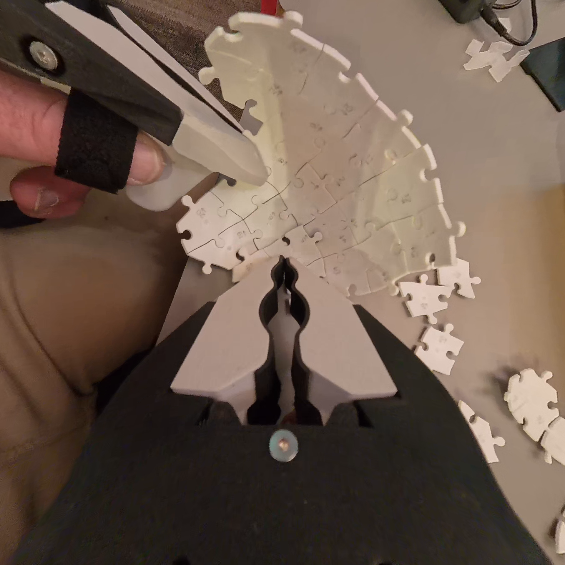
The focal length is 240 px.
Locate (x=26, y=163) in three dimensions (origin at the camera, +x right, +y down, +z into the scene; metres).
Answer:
(-0.120, -0.056, 0.111)

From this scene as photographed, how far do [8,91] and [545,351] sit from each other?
1.044 ft

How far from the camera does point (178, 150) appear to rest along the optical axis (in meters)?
0.100

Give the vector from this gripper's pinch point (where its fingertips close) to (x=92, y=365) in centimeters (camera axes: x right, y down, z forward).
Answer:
(-15.6, 8.3, 4.2)

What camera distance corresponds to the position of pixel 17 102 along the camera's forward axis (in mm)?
76

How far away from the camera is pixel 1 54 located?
0.064 m

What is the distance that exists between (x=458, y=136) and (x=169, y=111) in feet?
0.758

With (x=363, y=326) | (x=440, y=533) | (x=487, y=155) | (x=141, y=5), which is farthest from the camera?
(x=141, y=5)

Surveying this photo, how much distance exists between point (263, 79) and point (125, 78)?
2.07 inches

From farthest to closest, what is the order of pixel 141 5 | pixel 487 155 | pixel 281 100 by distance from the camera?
1. pixel 141 5
2. pixel 487 155
3. pixel 281 100

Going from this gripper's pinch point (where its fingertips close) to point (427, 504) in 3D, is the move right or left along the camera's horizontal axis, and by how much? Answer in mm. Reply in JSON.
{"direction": "right", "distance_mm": 25}

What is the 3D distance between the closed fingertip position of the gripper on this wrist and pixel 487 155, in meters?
0.203

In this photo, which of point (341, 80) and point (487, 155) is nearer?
point (341, 80)

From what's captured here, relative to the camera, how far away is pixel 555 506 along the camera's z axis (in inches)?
6.10

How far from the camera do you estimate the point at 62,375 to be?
0.594 ft

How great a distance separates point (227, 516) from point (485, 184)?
265mm

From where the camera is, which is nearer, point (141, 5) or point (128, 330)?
point (128, 330)

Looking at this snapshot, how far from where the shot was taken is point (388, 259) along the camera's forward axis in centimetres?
12.4

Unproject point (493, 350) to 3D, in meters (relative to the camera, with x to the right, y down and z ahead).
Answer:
(0.150, 0.049, 0.169)

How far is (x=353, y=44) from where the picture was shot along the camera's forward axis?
212 millimetres

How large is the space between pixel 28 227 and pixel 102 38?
145mm

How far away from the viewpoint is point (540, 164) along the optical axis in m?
0.209

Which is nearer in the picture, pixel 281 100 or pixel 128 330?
pixel 281 100

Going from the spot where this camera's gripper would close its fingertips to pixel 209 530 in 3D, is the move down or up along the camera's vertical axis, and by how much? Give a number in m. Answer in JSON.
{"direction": "down", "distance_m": 0.056}

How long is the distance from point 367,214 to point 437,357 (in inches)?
4.39

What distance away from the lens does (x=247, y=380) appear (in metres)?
0.068

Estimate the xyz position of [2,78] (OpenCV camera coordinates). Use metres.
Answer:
(-0.089, -0.065, 0.075)
